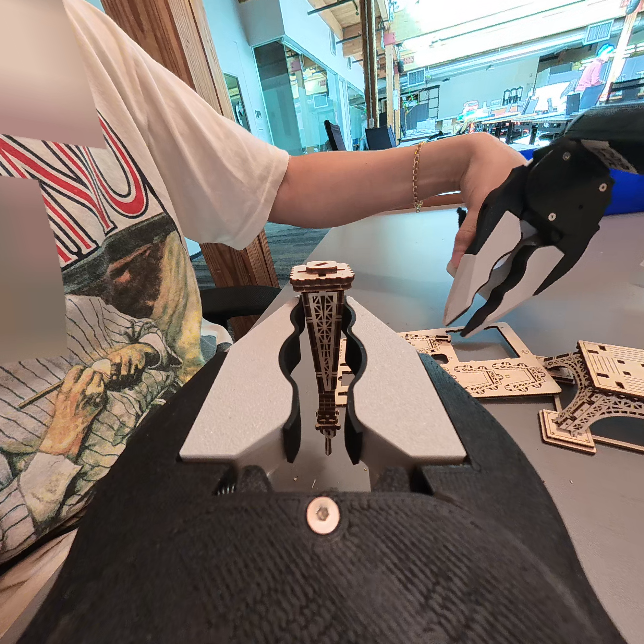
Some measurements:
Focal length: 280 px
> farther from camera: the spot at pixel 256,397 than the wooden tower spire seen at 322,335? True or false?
False
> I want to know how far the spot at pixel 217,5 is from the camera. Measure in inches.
141.6 inches
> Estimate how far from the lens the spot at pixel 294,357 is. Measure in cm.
10.8 centimeters
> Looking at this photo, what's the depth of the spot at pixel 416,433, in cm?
6.8 centimeters
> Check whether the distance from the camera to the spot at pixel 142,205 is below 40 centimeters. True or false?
True
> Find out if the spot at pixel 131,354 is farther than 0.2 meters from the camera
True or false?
True
